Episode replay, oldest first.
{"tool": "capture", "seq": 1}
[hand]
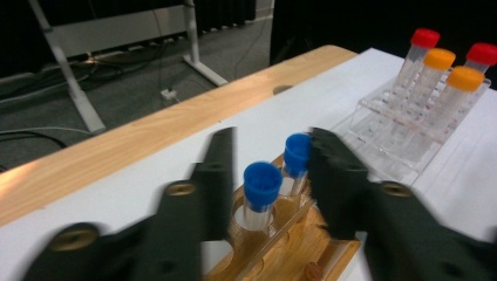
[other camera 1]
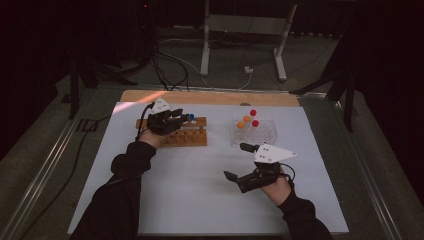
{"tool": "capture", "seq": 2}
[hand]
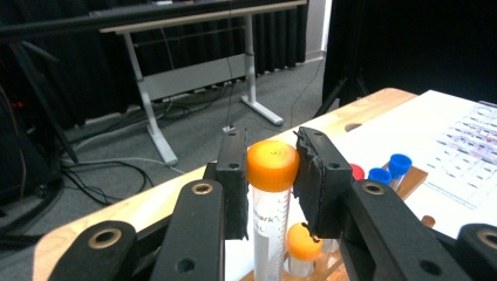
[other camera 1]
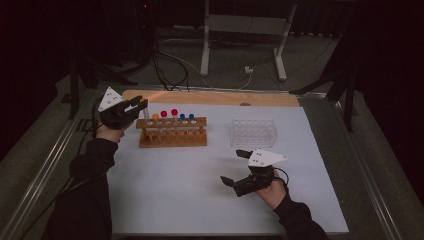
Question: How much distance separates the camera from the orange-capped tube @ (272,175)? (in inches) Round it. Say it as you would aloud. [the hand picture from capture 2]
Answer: three inches

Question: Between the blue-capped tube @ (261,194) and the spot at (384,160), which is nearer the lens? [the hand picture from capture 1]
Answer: the blue-capped tube @ (261,194)

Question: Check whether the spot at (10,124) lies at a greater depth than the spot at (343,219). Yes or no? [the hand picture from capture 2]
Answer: yes

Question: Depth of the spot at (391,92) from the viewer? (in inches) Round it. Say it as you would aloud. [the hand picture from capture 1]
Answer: ten inches

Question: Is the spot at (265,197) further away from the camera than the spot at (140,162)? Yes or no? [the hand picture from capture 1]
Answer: no

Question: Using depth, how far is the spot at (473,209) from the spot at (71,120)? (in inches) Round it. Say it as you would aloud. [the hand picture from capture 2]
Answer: eighty-four inches

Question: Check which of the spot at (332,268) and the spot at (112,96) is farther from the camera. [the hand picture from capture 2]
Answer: the spot at (112,96)

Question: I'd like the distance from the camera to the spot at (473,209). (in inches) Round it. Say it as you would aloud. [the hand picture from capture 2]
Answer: twelve inches

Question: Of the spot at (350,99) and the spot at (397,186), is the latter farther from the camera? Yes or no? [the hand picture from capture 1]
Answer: no

